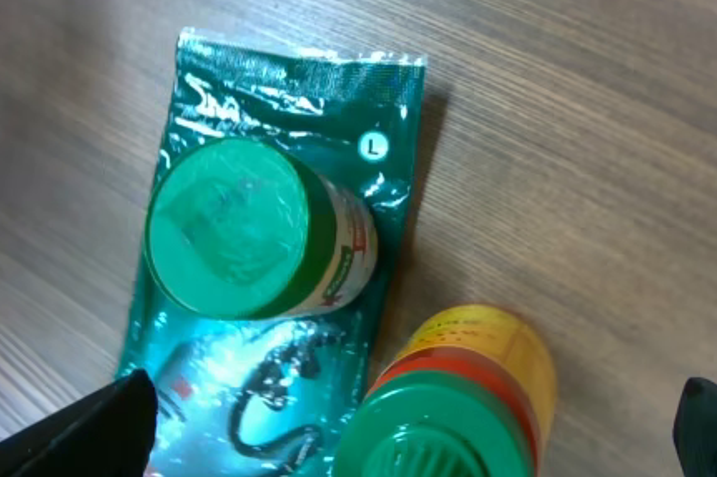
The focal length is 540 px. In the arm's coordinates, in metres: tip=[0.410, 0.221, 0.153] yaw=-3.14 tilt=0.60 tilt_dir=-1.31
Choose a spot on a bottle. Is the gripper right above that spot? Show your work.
Bottle: pixel (260, 233)
Spot straight below the gripper: (426, 390)
Gap right in the image ≈ -0.068 m
Gap up in the image ≈ 0.039 m
Image right, in the arm's axes = (cos(yaw), sin(yaw)) = (cos(-3.14), sin(-3.14)) = (-1.000, -0.002)
Image up, in the arm's axes = (-sin(yaw), cos(yaw)) = (0.002, -1.000)
Move = gap right × image right + gap up × image up = -0.068 × (-1.000, -0.002) + 0.039 × (0.002, -1.000) = (0.068, -0.039) m
New position = tip + move = (0.410, 0.221) + (0.068, -0.039) = (0.478, 0.182) m
Length of the move = √(0.068² + (-0.039)²) = 0.078 m
Lined up (within 0.02 m)? 0.078 ≥ 0.02, so no
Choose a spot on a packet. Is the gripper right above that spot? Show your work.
Packet: pixel (260, 381)
Spot straight below the gripper: (426, 390)
Gap right in the image ≈ -0.103 m
Gap up in the image ≈ -0.025 m
Image right, in the arm's axes = (cos(yaw), sin(yaw)) = (cos(-3.14), sin(-3.14)) = (-1.000, -0.002)
Image up, in the arm's axes = (-sin(yaw), cos(yaw)) = (0.002, -1.000)
Move = gap right × image right + gap up × image up = -0.103 × (-1.000, -0.002) + (-0.025) × (0.002, -1.000) = (0.103, 0.025) m
New position = tip + move = (0.410, 0.221) + (0.103, 0.025) = (0.513, 0.246) m
Length of the move = √(0.103² + 0.025²) = 0.106 m
Lined up (within 0.02 m)? 0.106 ≥ 0.02, so no
